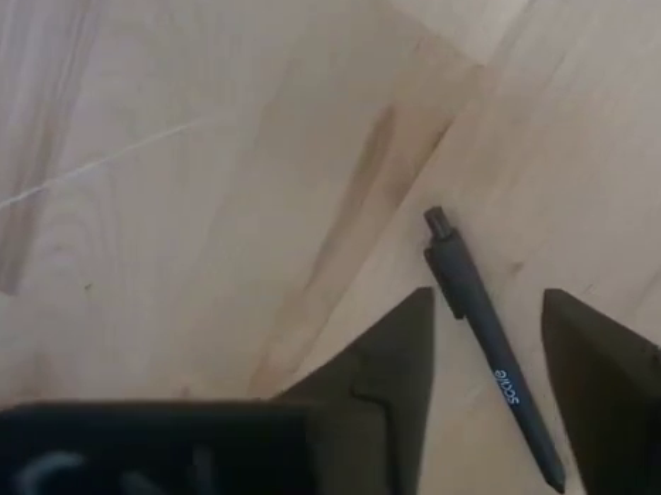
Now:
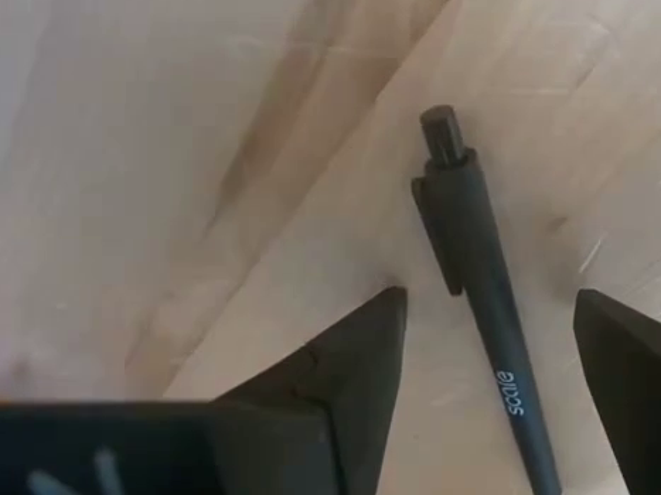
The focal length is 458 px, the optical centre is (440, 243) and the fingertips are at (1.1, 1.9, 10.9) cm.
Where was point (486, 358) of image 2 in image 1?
[485, 361]
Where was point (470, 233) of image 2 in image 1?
[462, 277]
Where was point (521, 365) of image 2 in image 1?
[510, 365]
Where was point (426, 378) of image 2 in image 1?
[448, 378]
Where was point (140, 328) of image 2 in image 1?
[260, 361]
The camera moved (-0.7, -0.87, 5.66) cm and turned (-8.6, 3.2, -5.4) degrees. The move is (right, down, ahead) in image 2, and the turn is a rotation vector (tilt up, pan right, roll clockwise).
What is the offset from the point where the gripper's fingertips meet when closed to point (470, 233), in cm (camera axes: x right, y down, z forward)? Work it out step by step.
Match in image 1: (462, 277)
Lens distortion: small
With the camera's turn undone = (462, 277) rotated by (8.6, -3.2, 5.4) degrees = (436, 209)
Parallax in x = 436 − 470 = -34 px
Pixels from centre = 436 − 440 = -4 px
Depth = (focal length × move right − pixels from centre × move ahead) ÷ parallax = (458 × (-0.7) − (-4) × 5.66) ÷ (-34) = (-320.6 − (-22.64)) ÷ (-34) = -297.96 ÷ (-34) = 8.8 cm
Right of the camera = (x − centre x) × depth ÷ focal length = (470 − 440) × 8.8 ÷ 458 = 0.6 cm
Down from the camera = (y − centre y) × depth ÷ focal length = (233 − 243) × 8.8 ÷ 458 = -0.2 cm
From the fingertips = (right, down, depth) − fingertips = (0.6, -0.2, 8.8) − (1.1, 1.9, 10.9) = (-0.5, -2.1, -2.1) cm
Between the fingers? no
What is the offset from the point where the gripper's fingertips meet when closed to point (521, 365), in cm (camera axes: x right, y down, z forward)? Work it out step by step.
Match in image 1: (510, 365)
Lens distortion: small
With the camera's turn undone = (510, 365) rotated by (8.6, -3.2, 5.4) degrees = (474, 298)
Parallax in y = 298 − 365 = -67 px
Pixels from centre = 298 − 243 = 55 px
Depth = (focal length × move down − pixels from centre × move ahead) ÷ parallax = (458 × (-0.87) − 55 × 5.66) ÷ (-67) = (-398.46 − 311.3) ÷ (-67) = -709.76 ÷ (-67) = 10.6 cm
Right of the camera = (x − centre x) × depth ÷ focal length = (521 − 440) × 10.6 ÷ 458 = 1.9 cm
Down from the camera = (y − centre y) × depth ÷ focal length = (365 − 243) × 10.6 ÷ 458 = 2.8 cm
From the fingertips = (right, down, depth) − fingertips = (1.9, 2.8, 10.6) − (1.1, 1.9, 10.9) = (0.8, 0.9, -0.3) cm
Between the fingers? yes
